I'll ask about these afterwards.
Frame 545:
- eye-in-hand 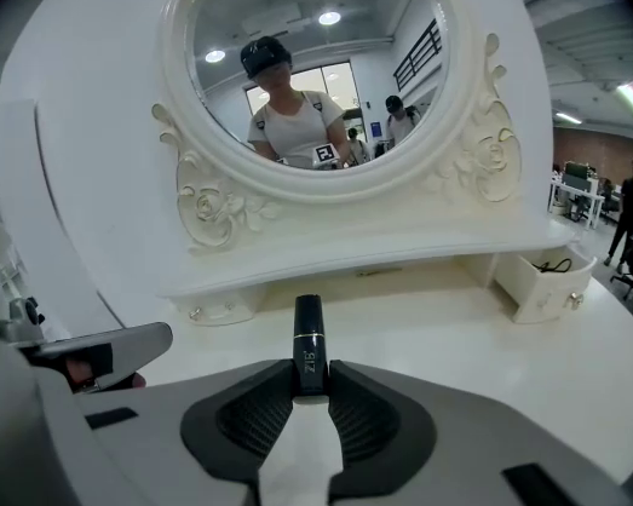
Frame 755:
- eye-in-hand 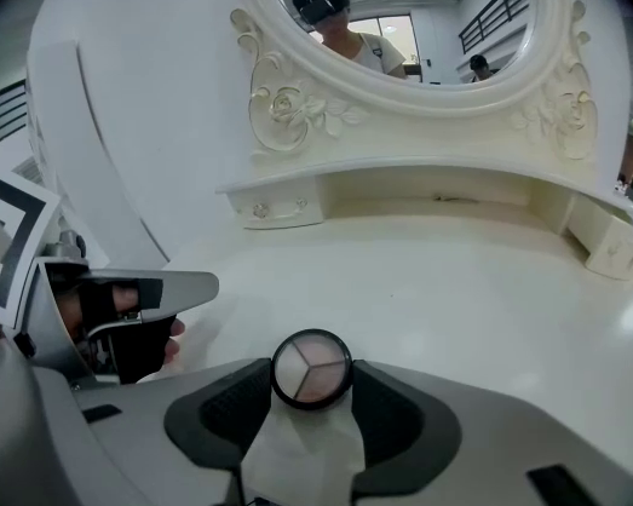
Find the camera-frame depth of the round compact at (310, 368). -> around 3.8 in
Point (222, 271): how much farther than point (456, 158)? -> around 2.9 in
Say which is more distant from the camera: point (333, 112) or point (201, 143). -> point (201, 143)
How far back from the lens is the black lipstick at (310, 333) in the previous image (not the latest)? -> around 4.6 in
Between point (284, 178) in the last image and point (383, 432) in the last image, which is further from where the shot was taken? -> point (284, 178) in the last image
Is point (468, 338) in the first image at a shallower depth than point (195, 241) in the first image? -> yes
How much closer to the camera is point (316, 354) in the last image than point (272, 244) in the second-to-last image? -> 9.3 in
